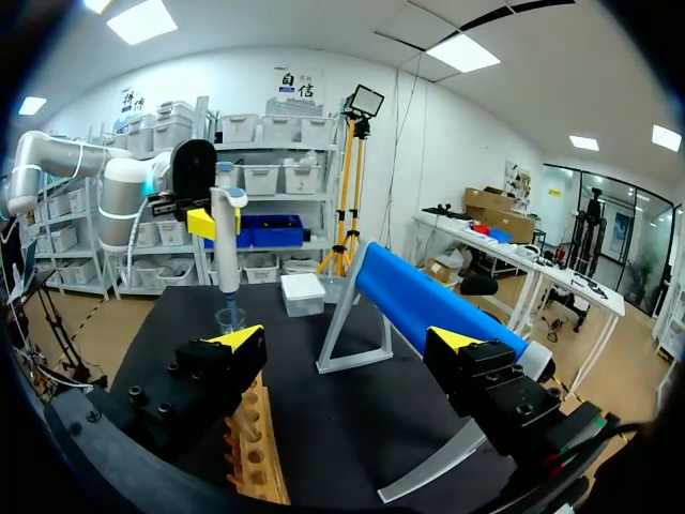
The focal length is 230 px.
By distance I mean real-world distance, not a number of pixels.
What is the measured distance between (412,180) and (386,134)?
0.66 metres

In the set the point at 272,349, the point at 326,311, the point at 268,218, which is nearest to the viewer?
the point at 272,349

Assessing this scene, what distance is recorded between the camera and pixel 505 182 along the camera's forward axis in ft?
10.63

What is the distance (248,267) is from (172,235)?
2.607 ft

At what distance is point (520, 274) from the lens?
291.7cm

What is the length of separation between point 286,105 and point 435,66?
1819mm

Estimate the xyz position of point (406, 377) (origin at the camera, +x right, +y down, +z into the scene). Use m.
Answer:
(0.119, 0.256, 0.393)

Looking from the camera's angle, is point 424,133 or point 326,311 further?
point 424,133

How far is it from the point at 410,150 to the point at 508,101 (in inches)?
72.76

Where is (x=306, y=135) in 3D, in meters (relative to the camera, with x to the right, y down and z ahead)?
(-0.328, -0.929, 1.639)

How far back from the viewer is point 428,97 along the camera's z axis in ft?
7.71

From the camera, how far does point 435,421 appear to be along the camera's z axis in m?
0.28

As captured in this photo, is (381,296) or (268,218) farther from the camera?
(268,218)

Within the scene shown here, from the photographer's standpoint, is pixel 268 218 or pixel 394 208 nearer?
pixel 268 218

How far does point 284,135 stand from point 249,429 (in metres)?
1.85

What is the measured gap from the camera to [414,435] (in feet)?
0.86

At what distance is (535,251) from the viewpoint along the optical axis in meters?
1.33

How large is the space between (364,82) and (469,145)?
5.943 ft

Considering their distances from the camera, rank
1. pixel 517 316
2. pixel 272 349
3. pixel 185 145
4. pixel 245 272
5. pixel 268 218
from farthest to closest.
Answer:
pixel 268 218, pixel 245 272, pixel 517 316, pixel 272 349, pixel 185 145

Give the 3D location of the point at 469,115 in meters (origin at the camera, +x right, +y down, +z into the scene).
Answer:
(1.858, -2.058, 2.611)

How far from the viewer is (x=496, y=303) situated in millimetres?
1816

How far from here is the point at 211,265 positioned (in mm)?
1796

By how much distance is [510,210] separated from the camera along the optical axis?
3.05 meters
